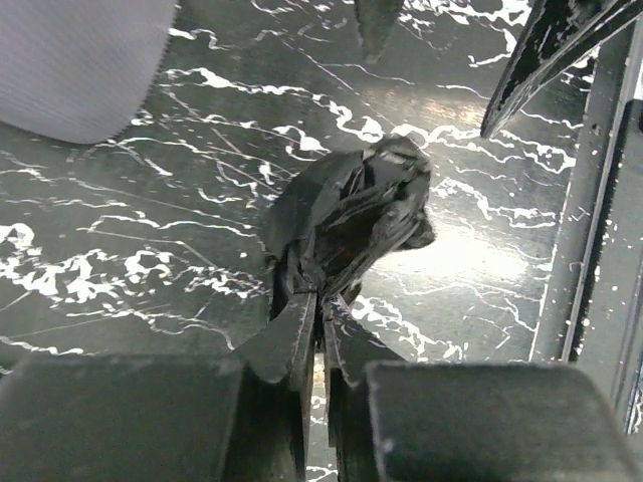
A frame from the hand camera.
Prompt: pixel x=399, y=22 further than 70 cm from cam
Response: No.

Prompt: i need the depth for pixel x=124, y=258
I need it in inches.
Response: 14.4 in.

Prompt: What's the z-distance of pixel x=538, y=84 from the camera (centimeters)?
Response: 16.3 cm.

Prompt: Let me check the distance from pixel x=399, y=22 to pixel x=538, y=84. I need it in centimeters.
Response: 26.2 cm.

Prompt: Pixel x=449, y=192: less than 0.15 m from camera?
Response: No.

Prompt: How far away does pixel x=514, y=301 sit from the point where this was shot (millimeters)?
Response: 374 mm.

